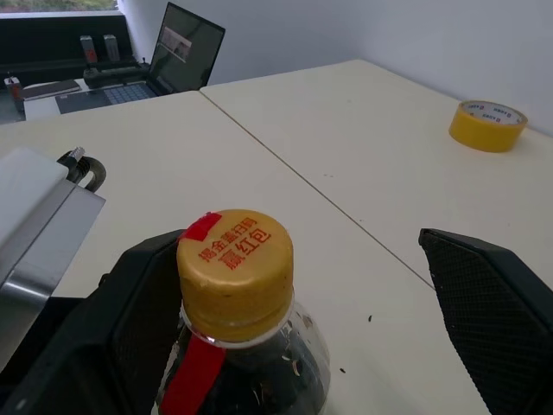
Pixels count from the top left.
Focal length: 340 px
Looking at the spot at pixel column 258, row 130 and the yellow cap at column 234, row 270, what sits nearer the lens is the yellow cap at column 234, row 270.
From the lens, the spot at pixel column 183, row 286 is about 8 cm away.
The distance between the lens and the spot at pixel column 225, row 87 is 62 cm.
